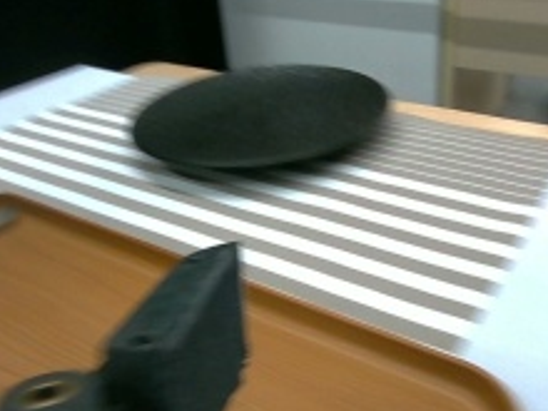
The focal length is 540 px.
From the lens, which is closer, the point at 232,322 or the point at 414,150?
the point at 232,322

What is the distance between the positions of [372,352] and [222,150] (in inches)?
9.05

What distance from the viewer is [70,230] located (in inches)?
13.90

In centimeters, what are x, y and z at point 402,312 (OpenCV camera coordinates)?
(6.3, 5.2, 25.6)

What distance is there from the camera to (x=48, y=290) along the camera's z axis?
1.005ft

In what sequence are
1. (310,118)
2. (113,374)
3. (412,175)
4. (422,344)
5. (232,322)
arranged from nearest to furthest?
(113,374) → (232,322) → (422,344) → (412,175) → (310,118)

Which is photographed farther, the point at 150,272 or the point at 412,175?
the point at 412,175

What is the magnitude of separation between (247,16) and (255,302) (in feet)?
5.21

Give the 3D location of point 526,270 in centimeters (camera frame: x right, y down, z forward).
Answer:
(13.3, 3.4, 26.8)

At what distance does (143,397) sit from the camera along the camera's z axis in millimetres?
70

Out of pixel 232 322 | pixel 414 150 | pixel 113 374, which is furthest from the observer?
pixel 414 150

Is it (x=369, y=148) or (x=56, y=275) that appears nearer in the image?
(x=56, y=275)

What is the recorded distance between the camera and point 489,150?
1.257 ft

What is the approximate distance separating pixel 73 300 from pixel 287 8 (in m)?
1.48

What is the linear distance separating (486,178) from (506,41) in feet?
3.79

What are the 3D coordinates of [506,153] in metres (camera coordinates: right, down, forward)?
(0.170, -0.039, 0.377)

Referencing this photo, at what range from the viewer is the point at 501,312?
9.65 inches

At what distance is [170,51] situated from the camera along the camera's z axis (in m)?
1.50

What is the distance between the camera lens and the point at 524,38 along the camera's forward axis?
1.30 meters

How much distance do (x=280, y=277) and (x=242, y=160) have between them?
127 mm

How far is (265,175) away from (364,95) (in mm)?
123

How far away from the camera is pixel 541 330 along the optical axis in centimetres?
23.1

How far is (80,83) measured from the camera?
627 millimetres
